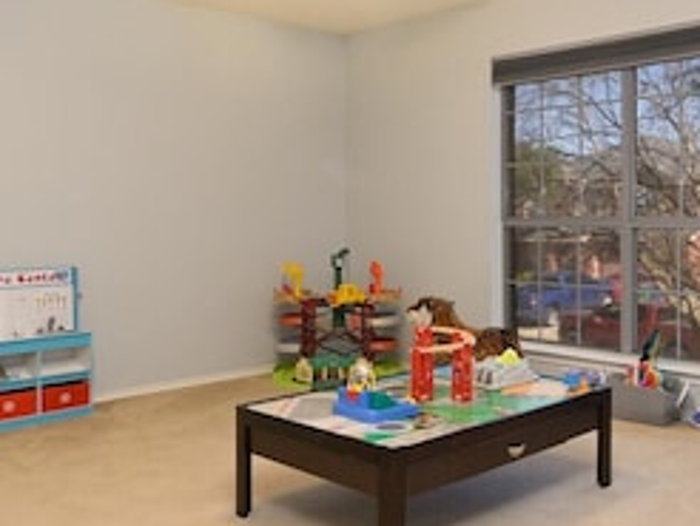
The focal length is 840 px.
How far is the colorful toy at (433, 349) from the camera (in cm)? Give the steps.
Edge pixels: (429, 324), (429, 403)
True size ≈ 30.0 cm
Apparent size = 403 - 324 = 79 px
Distance from the camera = focal length × true size / apparent size = 840 × 30.0 / 79 = 319.0 cm
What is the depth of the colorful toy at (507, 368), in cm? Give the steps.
Edge pixels: (476, 384), (533, 368)
True size ≈ 24.0 cm
Apparent size = √((533 - 476)² + (384 - 368)²) = 59 px
Distance from the camera = focal length × true size / apparent size = 840 × 24.0 / 59 = 341.7 cm
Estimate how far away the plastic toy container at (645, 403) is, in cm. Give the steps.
Edge pixels: (612, 397), (680, 406)
True size ≈ 36.6 cm
Apparent size = √((680 - 612)² + (406 - 397)²) = 69 px
Distance from the camera = focal length × true size / apparent size = 840 × 36.6 / 69 = 445.6 cm
